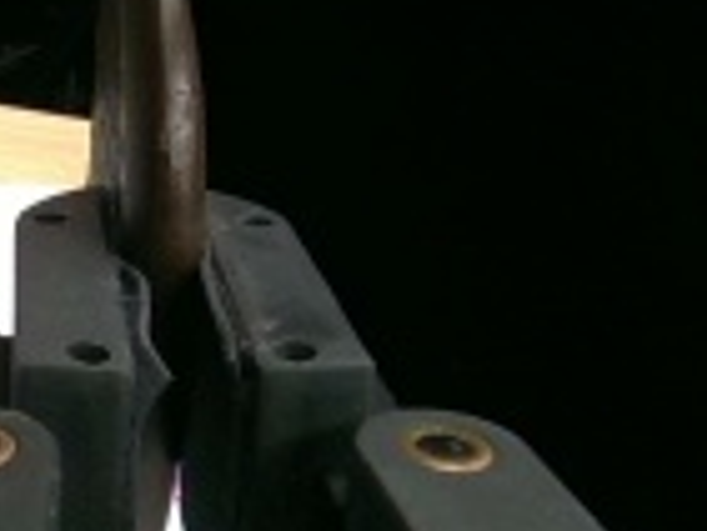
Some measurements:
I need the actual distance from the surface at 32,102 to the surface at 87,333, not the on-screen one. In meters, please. They're about 1.57 m apart.
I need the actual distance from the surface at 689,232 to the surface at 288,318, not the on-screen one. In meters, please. They're about 1.21 m apart.
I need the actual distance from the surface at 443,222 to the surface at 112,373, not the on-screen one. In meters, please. They're about 1.30 m apart.
